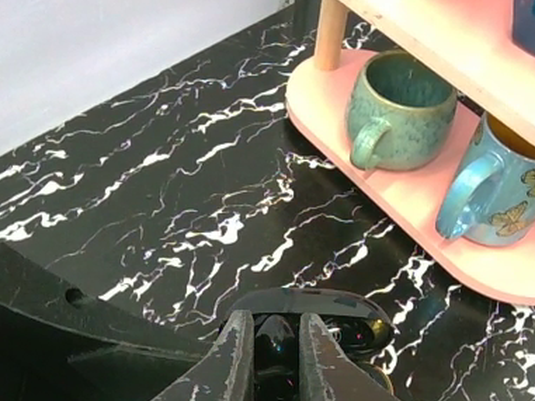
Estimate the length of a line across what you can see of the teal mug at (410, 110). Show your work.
True size ≈ 10.0 cm
Edges: (347, 110), (455, 110)
Apparent size = 455 - 347 = 108 px
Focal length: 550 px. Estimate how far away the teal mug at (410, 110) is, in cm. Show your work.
Distance = focal length · true size / apparent size = 550 · 10.0 / 108 = 50.9 cm
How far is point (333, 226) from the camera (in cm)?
55.2
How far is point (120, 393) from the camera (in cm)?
18.3
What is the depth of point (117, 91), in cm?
64.8
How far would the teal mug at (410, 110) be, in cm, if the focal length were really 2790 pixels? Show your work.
Distance = focal length · true size / apparent size = 2790 · 10.0 / 108 = 258.3 cm
